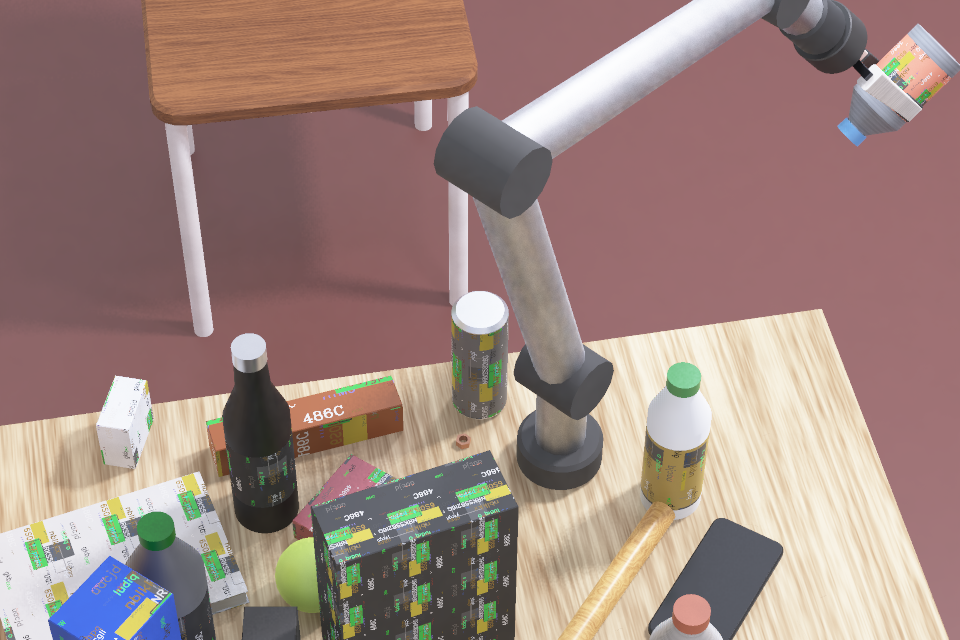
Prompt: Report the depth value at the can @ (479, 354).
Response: About 2.06 m

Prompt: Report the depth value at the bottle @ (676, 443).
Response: About 1.97 m

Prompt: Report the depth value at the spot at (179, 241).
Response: About 3.39 m

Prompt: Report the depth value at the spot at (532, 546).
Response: About 2.04 m

